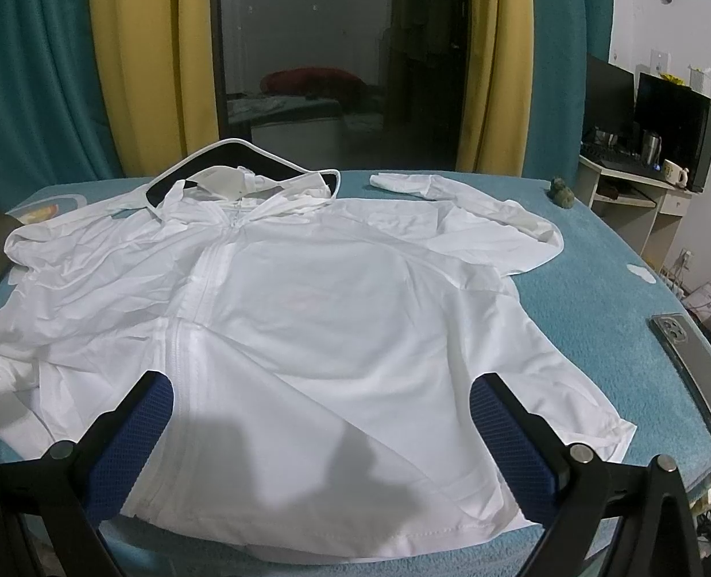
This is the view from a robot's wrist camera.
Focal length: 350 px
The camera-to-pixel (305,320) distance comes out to 28.1 centimetres.
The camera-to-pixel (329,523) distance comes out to 13.9 centimetres.
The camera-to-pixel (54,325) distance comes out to 24.7 centimetres.
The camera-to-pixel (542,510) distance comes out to 6.0 centimetres.
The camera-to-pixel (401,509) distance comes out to 14.4 centimetres.
